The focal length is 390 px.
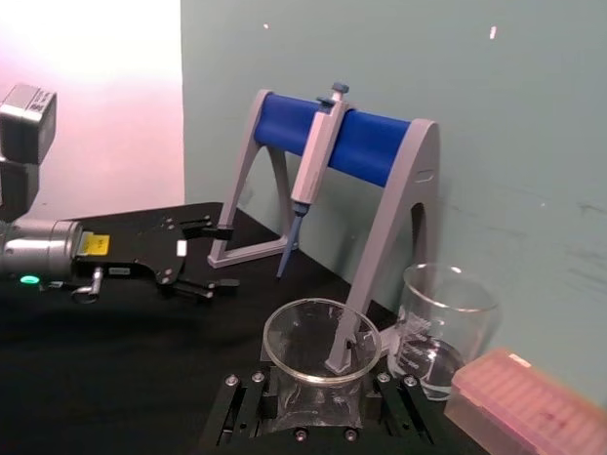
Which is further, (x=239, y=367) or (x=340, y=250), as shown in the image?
(x=340, y=250)

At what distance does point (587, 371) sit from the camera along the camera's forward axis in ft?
1.195

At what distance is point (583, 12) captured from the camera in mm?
323

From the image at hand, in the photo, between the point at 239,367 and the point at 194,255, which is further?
the point at 194,255

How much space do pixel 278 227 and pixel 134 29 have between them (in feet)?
1.982

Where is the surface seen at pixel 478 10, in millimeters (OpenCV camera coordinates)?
(178, -222, 389)

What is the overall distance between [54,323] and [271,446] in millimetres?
444

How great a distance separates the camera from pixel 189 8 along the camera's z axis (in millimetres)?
906

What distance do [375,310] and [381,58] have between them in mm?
341

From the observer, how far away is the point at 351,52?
53.3 cm

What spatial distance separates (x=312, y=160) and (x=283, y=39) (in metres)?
0.330

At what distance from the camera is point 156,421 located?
34.2 cm

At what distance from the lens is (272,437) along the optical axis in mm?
110

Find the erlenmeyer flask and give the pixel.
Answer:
(321, 336)

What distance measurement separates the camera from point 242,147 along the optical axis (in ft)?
1.865

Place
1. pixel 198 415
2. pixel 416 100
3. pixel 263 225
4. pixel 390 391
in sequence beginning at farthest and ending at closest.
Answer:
pixel 263 225, pixel 416 100, pixel 198 415, pixel 390 391

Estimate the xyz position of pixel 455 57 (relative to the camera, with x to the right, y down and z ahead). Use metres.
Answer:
(0.165, -0.186, 0.416)

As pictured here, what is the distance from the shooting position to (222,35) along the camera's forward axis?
0.807m
